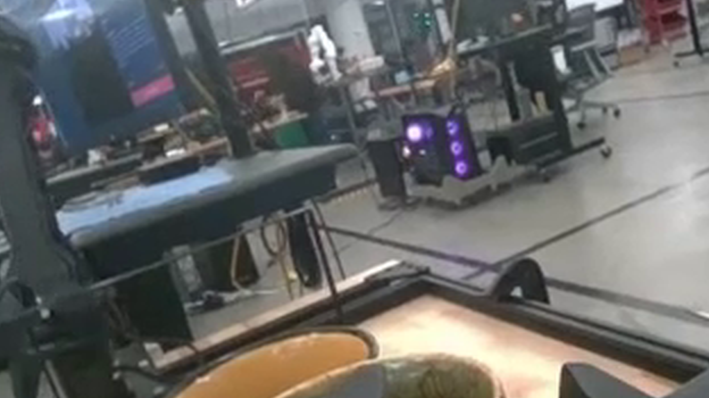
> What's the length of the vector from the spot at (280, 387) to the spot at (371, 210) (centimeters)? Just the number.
513.9
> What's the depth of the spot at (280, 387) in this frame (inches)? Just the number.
15.0
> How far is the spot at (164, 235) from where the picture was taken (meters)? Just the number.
1.099
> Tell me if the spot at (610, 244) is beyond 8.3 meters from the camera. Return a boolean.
False
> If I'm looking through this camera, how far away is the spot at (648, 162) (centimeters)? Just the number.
455.8
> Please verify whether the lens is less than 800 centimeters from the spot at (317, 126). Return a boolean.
True
